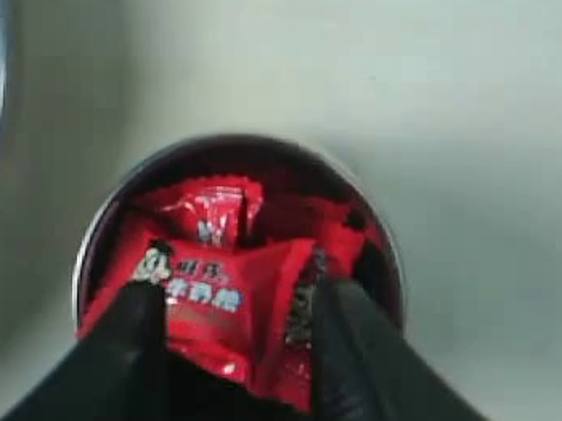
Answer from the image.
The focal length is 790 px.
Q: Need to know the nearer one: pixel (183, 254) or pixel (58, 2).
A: That's pixel (183, 254).
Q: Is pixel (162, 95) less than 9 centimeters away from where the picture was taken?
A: No
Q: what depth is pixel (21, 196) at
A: The depth is 23.4 centimeters.
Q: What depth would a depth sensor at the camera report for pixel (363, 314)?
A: 10.5 centimeters.
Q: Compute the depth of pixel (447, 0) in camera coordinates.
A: Looks like 23.3 centimeters.
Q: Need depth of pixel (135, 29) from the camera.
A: I'd estimate 23.2 centimeters.
